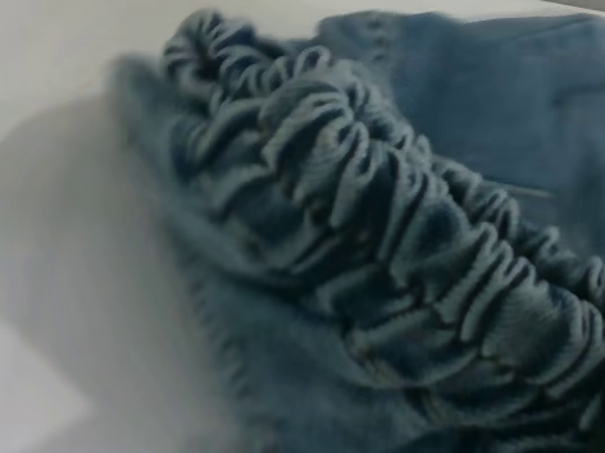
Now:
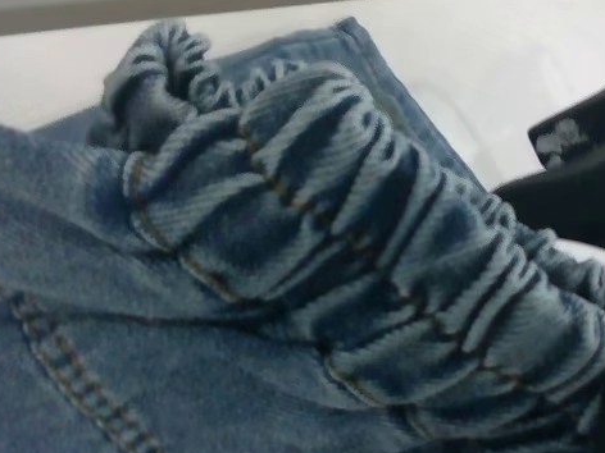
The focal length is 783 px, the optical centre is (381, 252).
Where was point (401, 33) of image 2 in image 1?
out of view
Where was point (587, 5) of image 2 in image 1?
out of view
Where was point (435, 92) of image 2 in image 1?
out of view
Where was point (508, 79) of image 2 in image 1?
out of view
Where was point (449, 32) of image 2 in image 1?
out of view
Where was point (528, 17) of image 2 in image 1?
out of view
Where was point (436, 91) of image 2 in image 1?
out of view
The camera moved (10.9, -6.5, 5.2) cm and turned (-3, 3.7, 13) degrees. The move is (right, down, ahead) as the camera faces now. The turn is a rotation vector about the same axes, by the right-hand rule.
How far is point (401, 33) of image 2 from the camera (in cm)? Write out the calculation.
Match in image 1: out of view, so can't triangulate
Depth ≈ 49.1 cm
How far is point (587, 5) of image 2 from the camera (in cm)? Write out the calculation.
Match in image 1: out of view, so can't triangulate
Depth ≈ 66.2 cm
